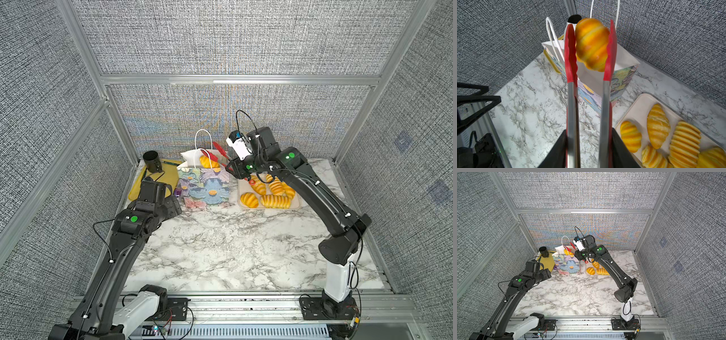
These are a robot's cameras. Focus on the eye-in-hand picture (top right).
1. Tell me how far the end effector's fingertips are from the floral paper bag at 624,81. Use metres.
approx. 0.169 metres
